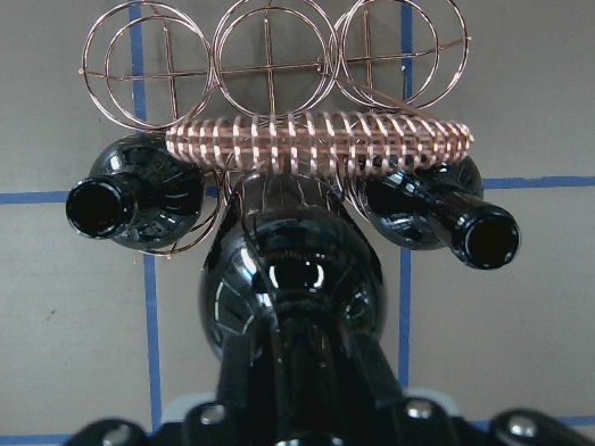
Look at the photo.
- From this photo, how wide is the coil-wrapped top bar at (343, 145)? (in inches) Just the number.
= 0.7
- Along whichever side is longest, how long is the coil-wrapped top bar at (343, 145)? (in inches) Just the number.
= 3.7
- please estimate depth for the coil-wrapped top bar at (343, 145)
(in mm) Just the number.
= 154
